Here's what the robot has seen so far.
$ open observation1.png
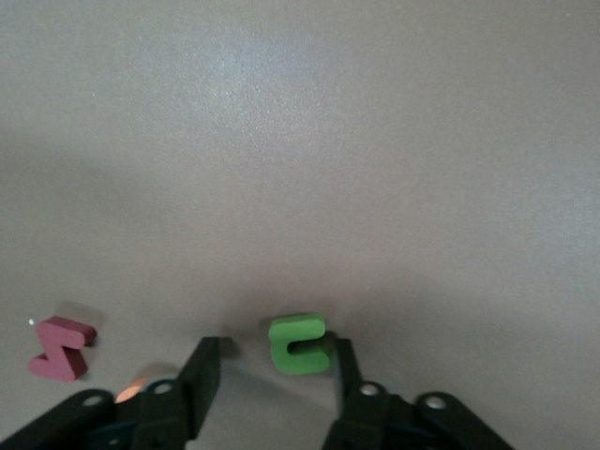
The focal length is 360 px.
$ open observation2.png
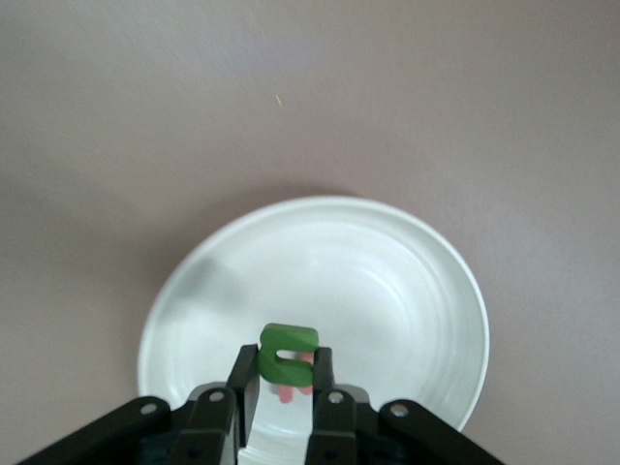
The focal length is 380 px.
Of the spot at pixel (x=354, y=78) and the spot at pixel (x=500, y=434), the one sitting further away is the spot at pixel (x=500, y=434).
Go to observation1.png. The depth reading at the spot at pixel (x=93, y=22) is 0.154m.
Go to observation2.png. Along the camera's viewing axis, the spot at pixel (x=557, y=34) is 0.217m out.
